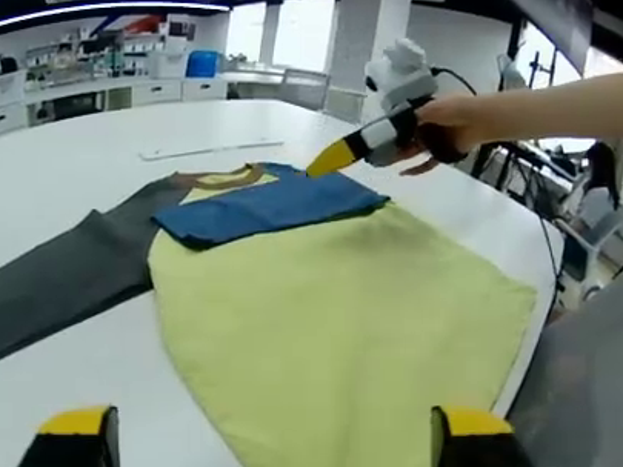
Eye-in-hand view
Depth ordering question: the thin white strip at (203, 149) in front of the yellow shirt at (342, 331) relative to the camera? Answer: No
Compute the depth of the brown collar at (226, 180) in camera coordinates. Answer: The camera is 43.5 cm from the brown collar at (226, 180).
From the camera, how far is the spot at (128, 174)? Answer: Depth: 42.8 cm.
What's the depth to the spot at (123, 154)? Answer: Looks like 50.8 cm.
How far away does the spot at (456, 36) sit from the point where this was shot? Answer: The spot at (456, 36) sits about 405.3 cm away.
